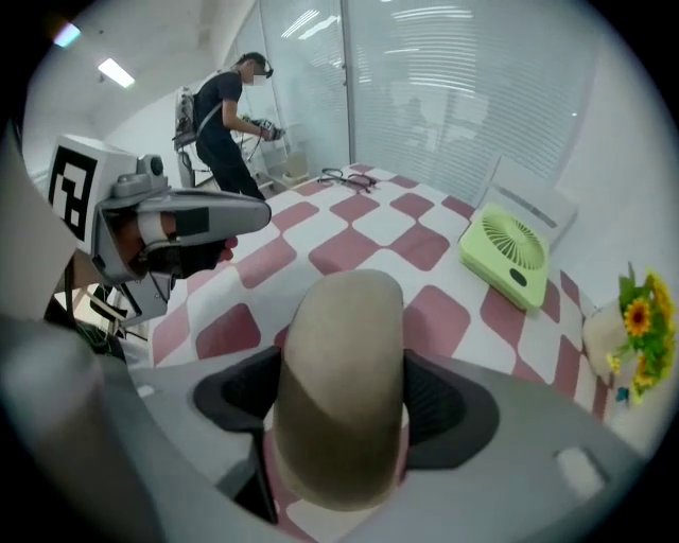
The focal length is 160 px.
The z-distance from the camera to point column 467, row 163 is 48.5 centimetres.
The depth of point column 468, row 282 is 16.2 centimetres.
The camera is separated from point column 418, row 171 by 68.3 centimetres.
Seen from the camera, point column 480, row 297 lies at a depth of 14.9 centimetres.
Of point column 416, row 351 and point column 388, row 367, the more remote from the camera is point column 416, row 351.
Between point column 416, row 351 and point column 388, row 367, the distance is 7.3 centimetres.
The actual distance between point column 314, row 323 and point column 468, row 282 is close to 18.4 centimetres.
